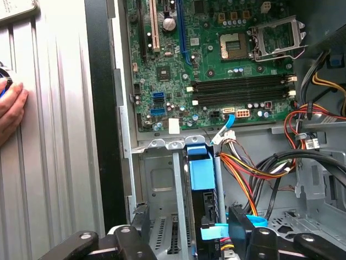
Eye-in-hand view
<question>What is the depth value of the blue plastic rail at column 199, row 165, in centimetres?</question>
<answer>19.4 centimetres</answer>
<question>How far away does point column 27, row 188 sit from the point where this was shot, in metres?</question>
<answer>0.358 metres</answer>
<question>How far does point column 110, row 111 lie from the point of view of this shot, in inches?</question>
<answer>7.1 inches</answer>
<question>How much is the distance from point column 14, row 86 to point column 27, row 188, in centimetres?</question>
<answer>16.8 centimetres</answer>
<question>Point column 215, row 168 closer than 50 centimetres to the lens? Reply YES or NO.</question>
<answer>YES</answer>
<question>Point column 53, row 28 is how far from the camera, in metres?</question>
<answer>0.365 metres</answer>
